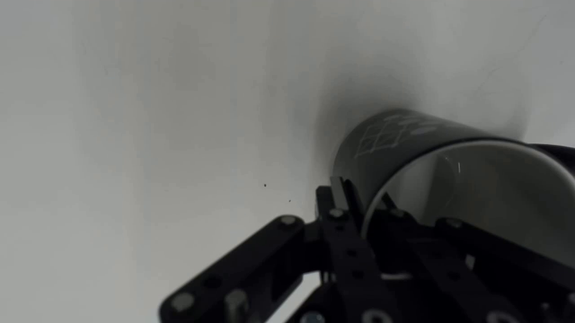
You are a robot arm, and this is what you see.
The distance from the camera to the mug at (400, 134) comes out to 15 cm.
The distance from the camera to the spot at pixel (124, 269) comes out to 27 cm.
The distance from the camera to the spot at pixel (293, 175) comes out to 23 cm.
